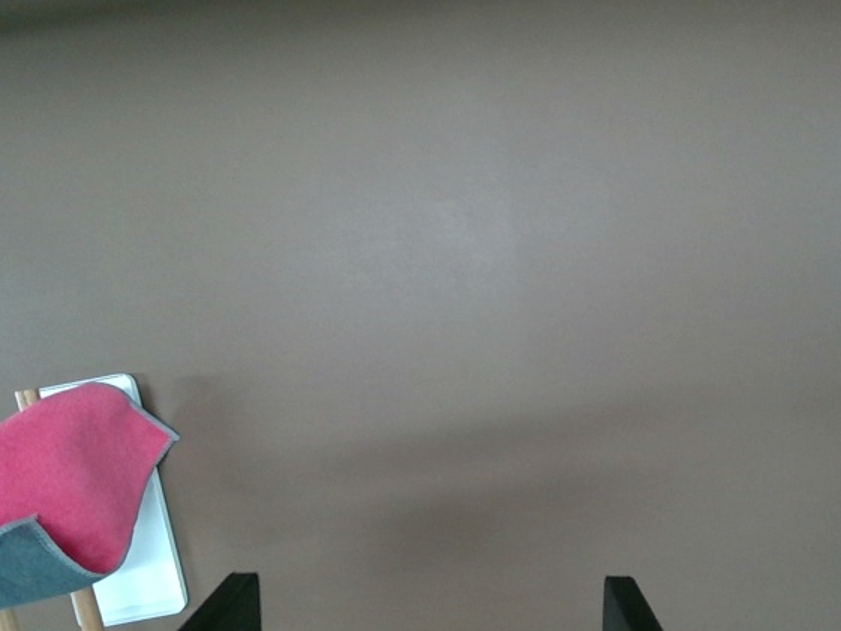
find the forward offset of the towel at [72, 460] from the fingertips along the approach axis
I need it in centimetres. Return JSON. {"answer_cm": 28.8}
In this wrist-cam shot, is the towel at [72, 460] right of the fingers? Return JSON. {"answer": false}
